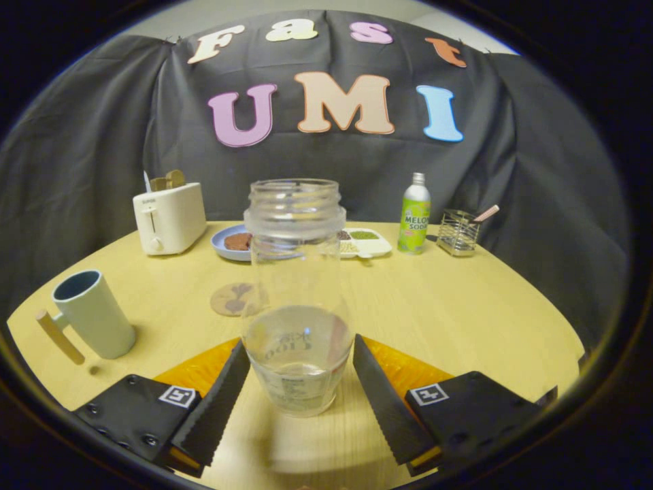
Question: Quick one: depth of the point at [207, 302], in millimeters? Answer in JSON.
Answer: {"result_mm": 289}

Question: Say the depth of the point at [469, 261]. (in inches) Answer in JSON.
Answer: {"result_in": 17.3}

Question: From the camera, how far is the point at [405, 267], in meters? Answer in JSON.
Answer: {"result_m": 0.411}

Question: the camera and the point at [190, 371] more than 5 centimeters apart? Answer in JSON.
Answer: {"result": true}

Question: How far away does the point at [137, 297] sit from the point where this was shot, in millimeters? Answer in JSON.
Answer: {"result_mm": 272}

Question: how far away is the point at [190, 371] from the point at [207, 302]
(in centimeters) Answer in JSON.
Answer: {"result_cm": 23.8}

